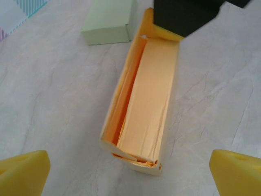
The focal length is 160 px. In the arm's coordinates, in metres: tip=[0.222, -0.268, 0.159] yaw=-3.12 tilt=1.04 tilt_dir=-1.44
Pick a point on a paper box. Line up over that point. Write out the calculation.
Paper box: pixel (142, 110)
Where the gripper would land: (148, 182)
Offset right in the picture ≈ 0.006 m (measured parallel to the ground, though from here the point appears left of the landing spot)
Offset up in the picture ≈ 0.052 m
Picture right, in the arm's axes = (cos(yaw), sin(yaw)) = (cos(-3.12), sin(-3.12)) = (-1.000, -0.022)
Picture up, in the arm's axes = (-sin(yaw), cos(yaw)) = (0.022, -1.000)
Move = offset right × picture right + offset up × picture up = 0.006 × (-1.000, -0.022) + 0.052 × (0.022, -1.000) = (-0.005, -0.052) m
New position = tip + move = (0.222, -0.268) + (-0.005, -0.052) = (0.217, -0.320) m
Distance to move = √((-0.005)² + (-0.052)²) = 0.052 m
Lined up before moving (within 0.02 m)? 0.052 ≥ 0.02, so no
